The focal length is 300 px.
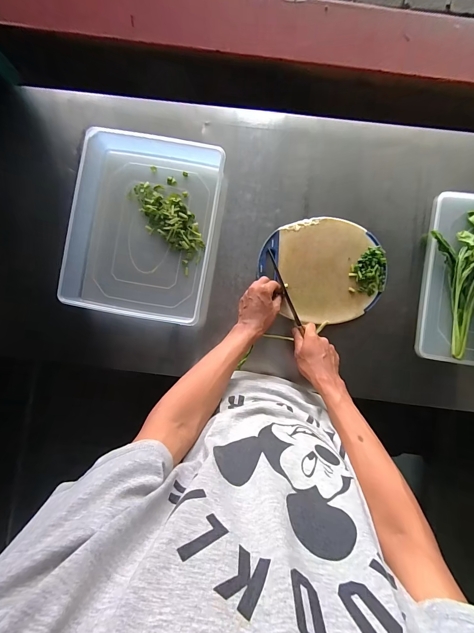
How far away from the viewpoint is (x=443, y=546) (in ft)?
3.637

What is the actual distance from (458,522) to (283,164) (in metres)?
1.333

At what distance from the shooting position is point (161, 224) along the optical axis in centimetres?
63.1

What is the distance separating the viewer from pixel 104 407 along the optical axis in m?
1.490

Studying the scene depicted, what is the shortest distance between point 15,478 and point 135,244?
1.106 metres

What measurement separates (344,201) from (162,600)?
0.710 m

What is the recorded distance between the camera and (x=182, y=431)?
363 millimetres

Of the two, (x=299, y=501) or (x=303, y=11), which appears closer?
(x=299, y=501)

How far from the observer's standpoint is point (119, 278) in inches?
25.85

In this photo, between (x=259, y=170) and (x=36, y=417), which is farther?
(x=36, y=417)

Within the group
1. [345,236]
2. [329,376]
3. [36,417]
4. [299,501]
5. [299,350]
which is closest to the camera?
[299,501]

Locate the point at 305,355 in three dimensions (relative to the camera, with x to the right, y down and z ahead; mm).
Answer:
(127, 71, 549)

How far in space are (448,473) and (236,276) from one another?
1167mm

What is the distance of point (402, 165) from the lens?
2.101 ft

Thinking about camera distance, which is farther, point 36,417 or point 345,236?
point 36,417

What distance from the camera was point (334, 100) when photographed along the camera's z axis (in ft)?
3.378

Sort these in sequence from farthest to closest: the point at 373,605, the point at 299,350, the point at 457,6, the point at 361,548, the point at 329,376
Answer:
the point at 457,6, the point at 299,350, the point at 329,376, the point at 361,548, the point at 373,605

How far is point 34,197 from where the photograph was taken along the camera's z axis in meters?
0.917

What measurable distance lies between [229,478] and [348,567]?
126mm

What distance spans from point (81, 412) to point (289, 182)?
1.333 metres

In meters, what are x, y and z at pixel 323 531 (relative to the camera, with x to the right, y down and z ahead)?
(0.076, 0.190, 0.264)

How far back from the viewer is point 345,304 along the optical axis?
0.636 m

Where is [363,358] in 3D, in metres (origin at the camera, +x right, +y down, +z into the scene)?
(0.298, 0.098, 0.704)
